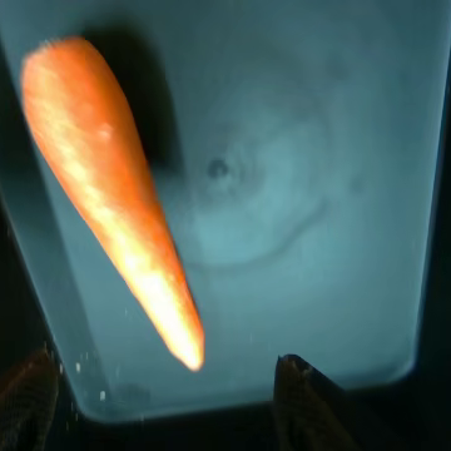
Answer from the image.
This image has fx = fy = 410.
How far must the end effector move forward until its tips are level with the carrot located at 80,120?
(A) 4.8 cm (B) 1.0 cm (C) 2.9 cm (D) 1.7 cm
A
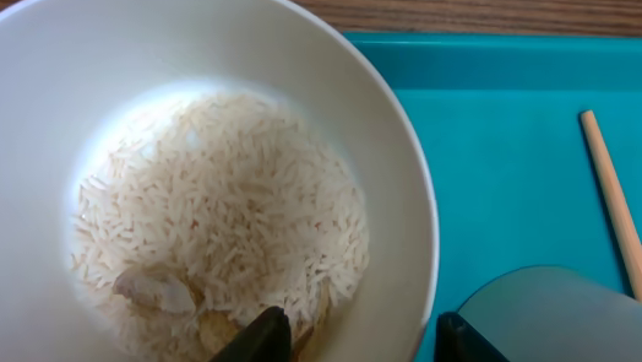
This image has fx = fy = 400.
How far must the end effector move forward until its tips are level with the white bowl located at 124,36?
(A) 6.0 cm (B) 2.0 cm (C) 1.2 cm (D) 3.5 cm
D
